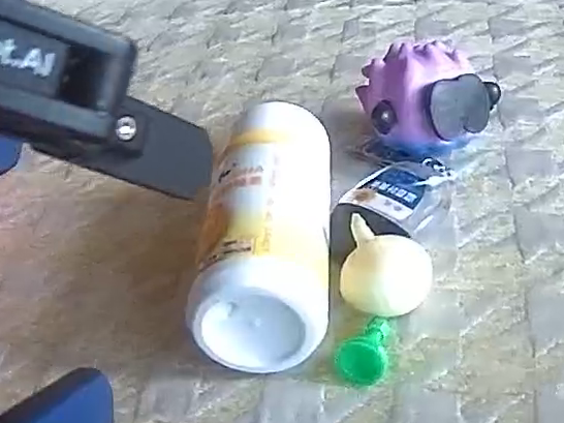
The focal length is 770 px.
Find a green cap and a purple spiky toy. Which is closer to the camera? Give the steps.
Green cap: at (364, 358), depth ≈ 23.9 cm
Purple spiky toy: at (420, 96), depth ≈ 31.2 cm
Compare the depths: 23.9 < 31.2
Answer: green cap
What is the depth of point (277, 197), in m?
0.259
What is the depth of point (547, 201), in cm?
30.5
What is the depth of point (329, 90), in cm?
40.3
